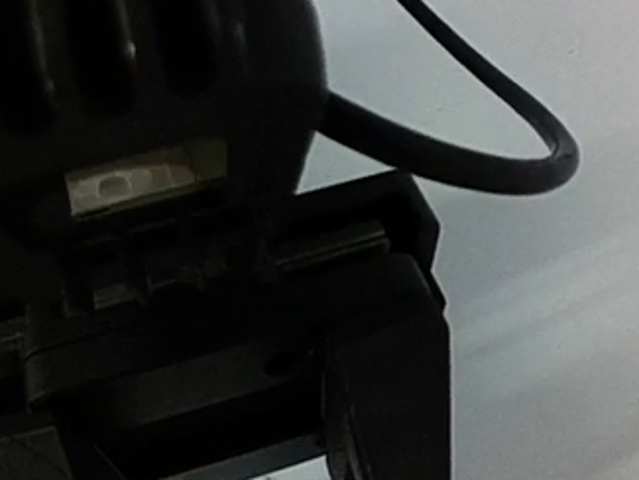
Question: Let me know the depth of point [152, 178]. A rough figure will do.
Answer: 6 centimetres, roughly.

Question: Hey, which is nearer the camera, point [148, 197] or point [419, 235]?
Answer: Looks like point [148, 197].

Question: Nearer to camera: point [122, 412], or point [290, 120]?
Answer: Point [290, 120] is nearer the lens.

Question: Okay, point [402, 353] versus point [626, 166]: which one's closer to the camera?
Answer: Point [402, 353] is closer.

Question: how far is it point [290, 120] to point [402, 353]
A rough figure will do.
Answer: My estimate is 6 centimetres.

